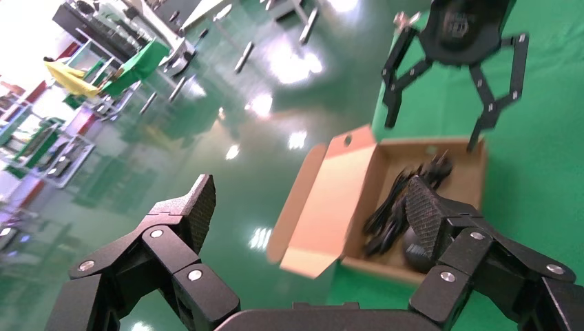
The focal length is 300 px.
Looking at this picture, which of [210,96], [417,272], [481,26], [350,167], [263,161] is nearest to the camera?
[481,26]

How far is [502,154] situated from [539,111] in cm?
9.5

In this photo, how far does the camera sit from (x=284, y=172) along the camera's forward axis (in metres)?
2.02

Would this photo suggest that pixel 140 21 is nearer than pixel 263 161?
No

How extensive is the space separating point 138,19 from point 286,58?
3.10 metres

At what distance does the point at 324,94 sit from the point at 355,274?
6.148ft

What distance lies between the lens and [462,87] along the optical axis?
1.950 feet

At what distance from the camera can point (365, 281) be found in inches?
19.58

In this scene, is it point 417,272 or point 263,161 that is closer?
point 417,272

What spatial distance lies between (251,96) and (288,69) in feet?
1.48

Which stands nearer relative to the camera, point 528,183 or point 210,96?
point 528,183

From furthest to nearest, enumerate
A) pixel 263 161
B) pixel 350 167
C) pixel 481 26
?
pixel 263 161
pixel 350 167
pixel 481 26

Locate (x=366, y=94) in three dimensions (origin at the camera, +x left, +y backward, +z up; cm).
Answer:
(-48.2, -197.2, 49.3)

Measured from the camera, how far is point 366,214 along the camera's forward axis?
0.55m

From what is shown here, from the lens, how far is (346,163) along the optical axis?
2.083ft

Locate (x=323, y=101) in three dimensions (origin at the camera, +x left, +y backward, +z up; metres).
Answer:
(-0.224, -2.199, 0.493)

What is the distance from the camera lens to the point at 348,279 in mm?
517

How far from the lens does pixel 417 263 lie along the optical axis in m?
0.45

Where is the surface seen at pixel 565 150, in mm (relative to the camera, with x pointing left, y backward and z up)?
(-393, -429, 27)

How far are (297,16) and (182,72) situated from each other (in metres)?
2.38

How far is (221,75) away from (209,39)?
172.5cm

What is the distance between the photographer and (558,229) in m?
0.39

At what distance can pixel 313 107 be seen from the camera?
2225mm
